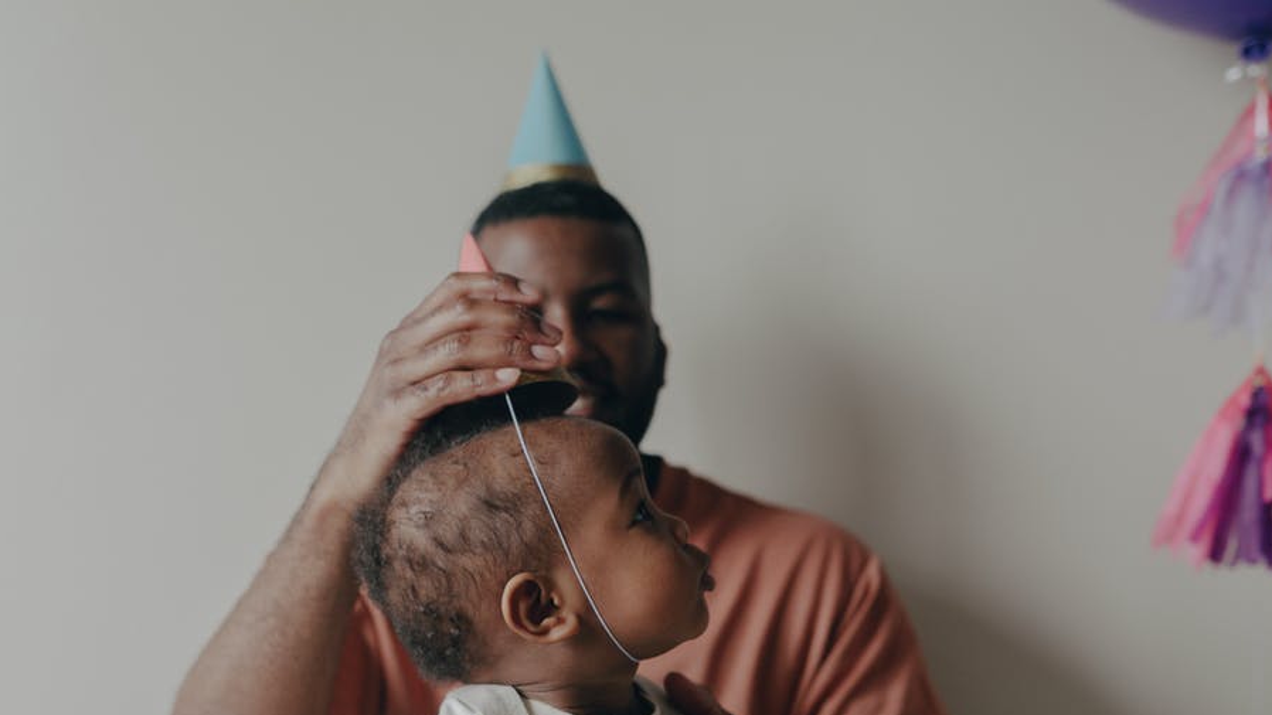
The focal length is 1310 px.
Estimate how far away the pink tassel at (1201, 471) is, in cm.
122.2
